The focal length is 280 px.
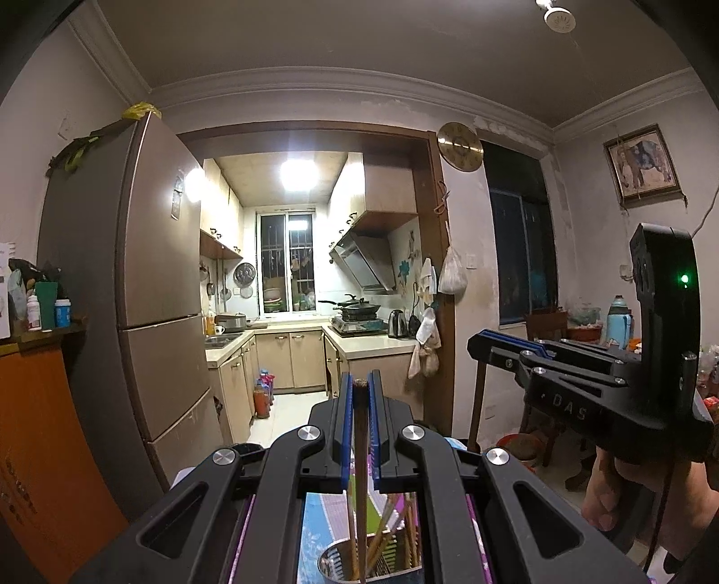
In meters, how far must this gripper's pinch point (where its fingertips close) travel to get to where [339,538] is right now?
0.45

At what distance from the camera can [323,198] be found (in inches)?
128.51

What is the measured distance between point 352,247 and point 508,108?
72.19 inches

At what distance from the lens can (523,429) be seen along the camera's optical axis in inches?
64.95

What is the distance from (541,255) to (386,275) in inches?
51.84

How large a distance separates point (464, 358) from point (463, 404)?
29.6cm

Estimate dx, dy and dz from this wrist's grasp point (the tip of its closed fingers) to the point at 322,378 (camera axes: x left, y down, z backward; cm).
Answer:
(40.8, 80.4, -297.0)

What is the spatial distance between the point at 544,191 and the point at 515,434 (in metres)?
1.96

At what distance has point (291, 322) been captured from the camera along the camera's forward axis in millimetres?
3211

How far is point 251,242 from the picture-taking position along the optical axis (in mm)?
3310

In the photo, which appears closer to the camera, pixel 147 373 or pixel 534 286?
pixel 147 373

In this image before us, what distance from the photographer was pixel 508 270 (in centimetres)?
168.2

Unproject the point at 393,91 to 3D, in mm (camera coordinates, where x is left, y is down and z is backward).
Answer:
(-223, -1350, -1347)

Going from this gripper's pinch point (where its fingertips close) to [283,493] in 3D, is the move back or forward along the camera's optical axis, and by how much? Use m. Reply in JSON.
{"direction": "back", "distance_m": 0.076}

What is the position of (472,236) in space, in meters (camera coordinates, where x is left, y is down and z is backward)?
(-0.684, -0.418, -1.519)

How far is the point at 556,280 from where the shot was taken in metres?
1.89

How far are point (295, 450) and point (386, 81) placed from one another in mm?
1932

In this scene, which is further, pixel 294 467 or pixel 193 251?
pixel 193 251

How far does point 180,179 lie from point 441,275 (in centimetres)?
133.4

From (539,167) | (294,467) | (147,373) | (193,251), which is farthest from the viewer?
(539,167)

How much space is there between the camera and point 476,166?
1.51 m

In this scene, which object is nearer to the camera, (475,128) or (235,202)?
(475,128)

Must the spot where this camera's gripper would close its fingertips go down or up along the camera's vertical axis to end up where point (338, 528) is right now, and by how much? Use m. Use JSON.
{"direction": "down", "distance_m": 0.383}

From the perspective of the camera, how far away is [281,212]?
3.42 meters

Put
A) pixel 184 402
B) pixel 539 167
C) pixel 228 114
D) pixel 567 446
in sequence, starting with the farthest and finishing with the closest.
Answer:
pixel 539 167, pixel 567 446, pixel 228 114, pixel 184 402

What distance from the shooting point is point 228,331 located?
8.891 feet

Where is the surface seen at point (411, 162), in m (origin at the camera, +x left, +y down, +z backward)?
(-0.365, -0.979, -1.691)
